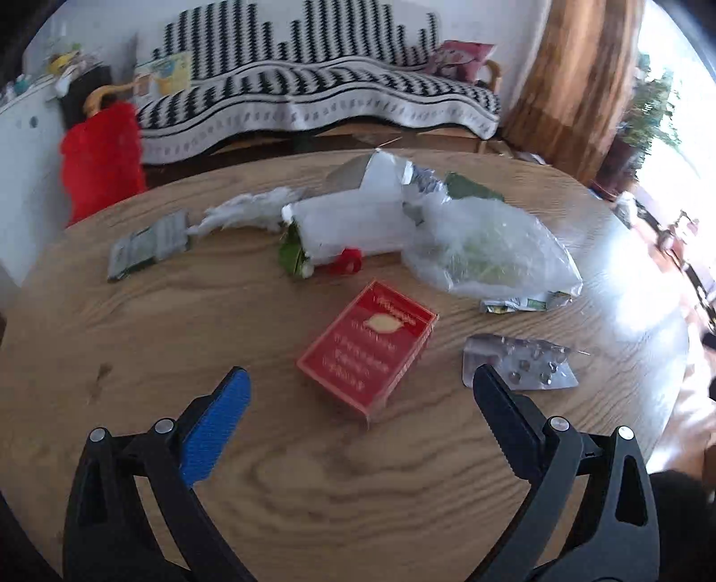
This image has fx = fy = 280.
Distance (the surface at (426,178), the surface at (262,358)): 24 cm
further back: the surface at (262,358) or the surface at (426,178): the surface at (426,178)
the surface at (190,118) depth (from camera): 60 cm
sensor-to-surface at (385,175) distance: 22 cm
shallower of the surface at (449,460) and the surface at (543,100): the surface at (449,460)
